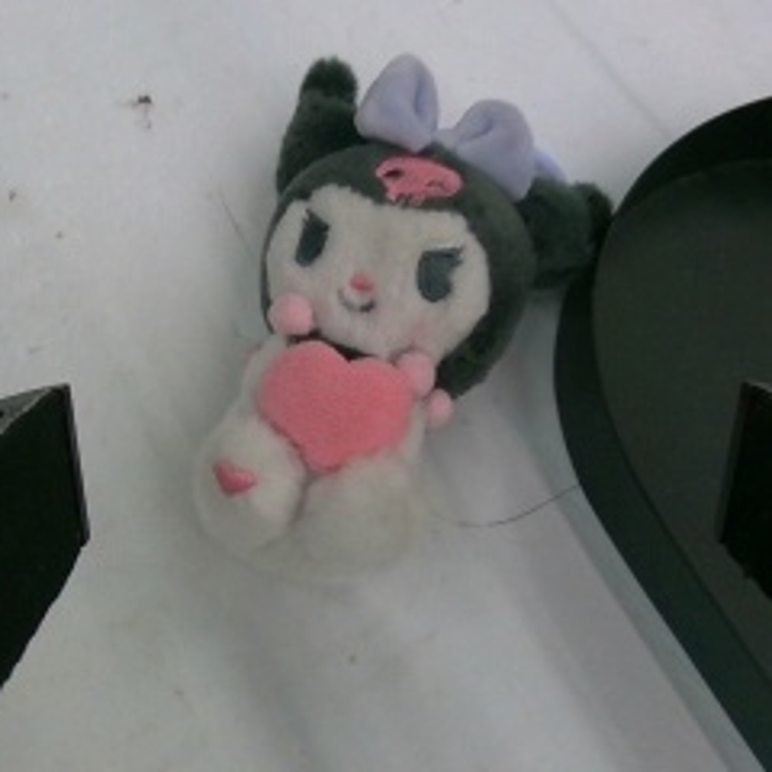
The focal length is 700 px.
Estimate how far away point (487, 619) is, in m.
0.172
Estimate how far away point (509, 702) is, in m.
0.166
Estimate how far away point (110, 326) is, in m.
0.194
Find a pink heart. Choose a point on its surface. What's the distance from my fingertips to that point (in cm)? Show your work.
Where the fingertips would meet: at (379, 425), depth ~ 11.2 cm
Pink heart: at (336, 403), depth ~ 13.2 cm
Forward = object depth - fingertip depth = 13.2 - 11.2 = 2.0 cm
Right of the fingertips ~ -0.7 cm
Down from the fingertips ~ -0.3 cm
Straight-line distance = sqrt(forward**2 + right**2 + down**2) = sqrt(2.0**2 + (-0.7)**2 + (-0.3)**2) = 2.1 cm
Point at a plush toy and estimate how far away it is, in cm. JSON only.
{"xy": [432, 217], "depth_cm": 14.5}
